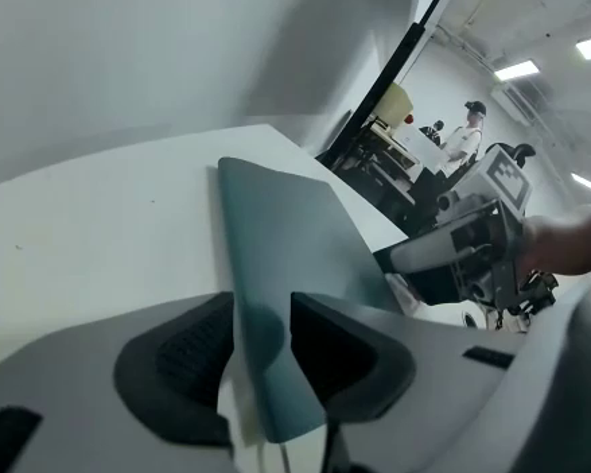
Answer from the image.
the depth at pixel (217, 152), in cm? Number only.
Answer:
21.6
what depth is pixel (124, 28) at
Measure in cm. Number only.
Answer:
12.6
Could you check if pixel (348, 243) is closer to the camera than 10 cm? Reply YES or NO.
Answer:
NO
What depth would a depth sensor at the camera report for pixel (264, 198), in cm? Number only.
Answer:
16.0
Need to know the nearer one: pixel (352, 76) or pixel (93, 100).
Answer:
pixel (93, 100)
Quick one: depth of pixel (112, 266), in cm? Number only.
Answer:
9.4
